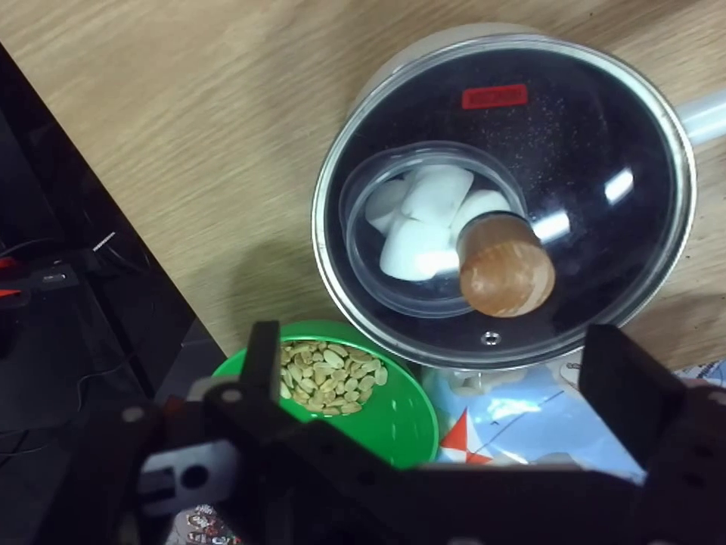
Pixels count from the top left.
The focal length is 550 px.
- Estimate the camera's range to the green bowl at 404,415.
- approx. 37.1 centimetres
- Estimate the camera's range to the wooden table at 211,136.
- approx. 33.7 centimetres
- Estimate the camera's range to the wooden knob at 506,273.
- approx. 20.3 centimetres
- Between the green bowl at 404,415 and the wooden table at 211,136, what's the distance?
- approx. 21.8 centimetres
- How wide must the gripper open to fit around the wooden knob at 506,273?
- approx. 3.2 centimetres
